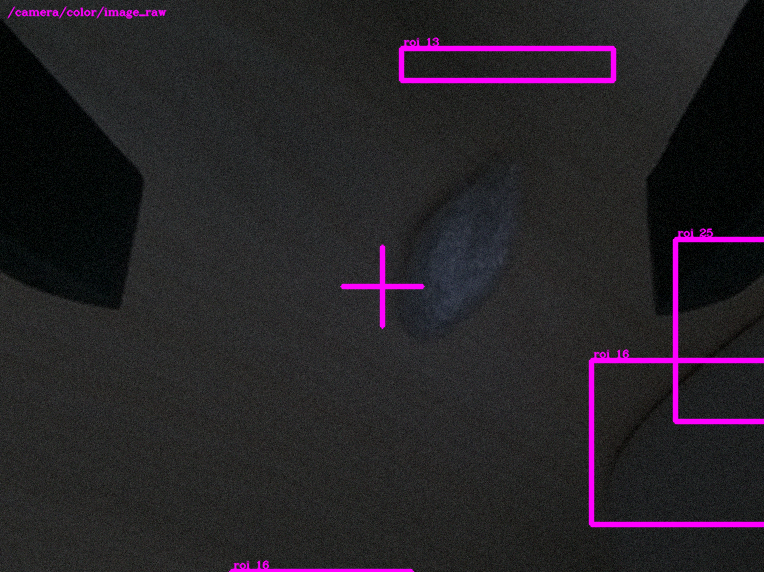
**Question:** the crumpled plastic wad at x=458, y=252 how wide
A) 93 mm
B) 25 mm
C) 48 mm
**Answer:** B) 25 mm

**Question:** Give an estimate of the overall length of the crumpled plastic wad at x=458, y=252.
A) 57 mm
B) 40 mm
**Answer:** A) 57 mm

